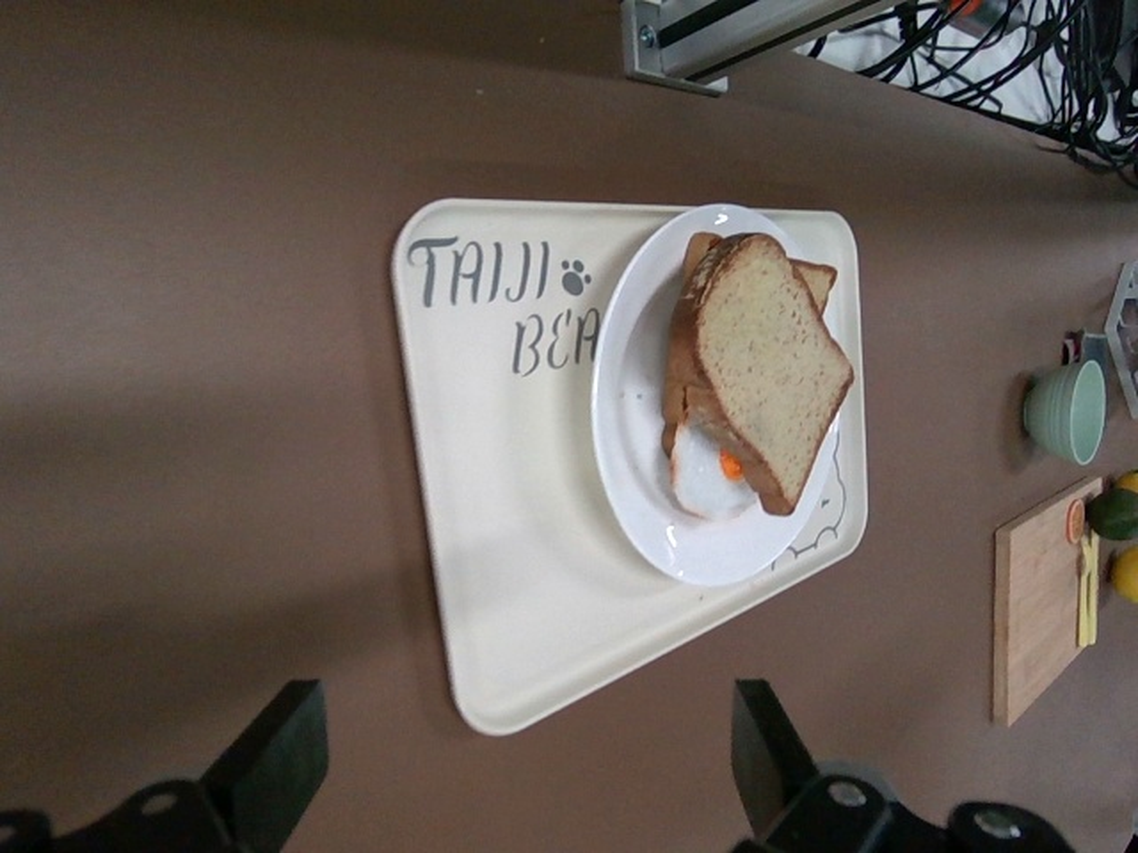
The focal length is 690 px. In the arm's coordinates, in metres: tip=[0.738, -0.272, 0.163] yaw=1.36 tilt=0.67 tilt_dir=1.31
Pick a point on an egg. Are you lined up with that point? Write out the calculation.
Egg: at (708, 487)
Spot straight below the gripper: (312, 550)
Error right in the image ~ 0.242 m
Error up in the image ~ -0.005 m (measured parallel to the ground, though from here the point appears above the landing spot)
Image right, in the arm's axes = (cos(yaw), sin(yaw)) = (cos(1.36), sin(1.36)) = (0.209, 0.978)
Image up, in the arm's axes = (-sin(yaw), cos(yaw)) = (-0.978, 0.209)
Move = error right * image right + error up * image up = 0.242 * (0.209, 0.978) + (-0.005) * (-0.978, 0.209) = (0.055, 0.236) m
New position = tip + move = (0.738, -0.272) + (0.055, 0.236) = (0.793, -0.036) m
Length of the move = sqrt(0.055**2 + 0.236**2) = 0.242 m
Lined up (within 0.02 m)? 0.242 >= 0.02, so no
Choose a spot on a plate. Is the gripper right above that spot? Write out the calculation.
Plate: at (697, 551)
Spot straight below the gripper: (312, 550)
Error right in the image ~ 0.239 m
Error up in the image ~ -0.047 m
Image right, in the arm's axes = (cos(yaw), sin(yaw)) = (cos(1.36), sin(1.36)) = (0.209, 0.978)
Image up, in the arm's axes = (-sin(yaw), cos(yaw)) = (-0.978, 0.209)
Move = error right * image right + error up * image up = 0.239 * (0.209, 0.978) + (-0.047) * (-0.978, 0.209) = (0.096, 0.224) m
New position = tip + move = (0.738, -0.272) + (0.096, 0.224) = (0.834, -0.048) m
Length of the move = sqrt(0.096**2 + 0.224**2) = 0.244 m
Lined up (within 0.02 m)? 0.244 >= 0.02, so no
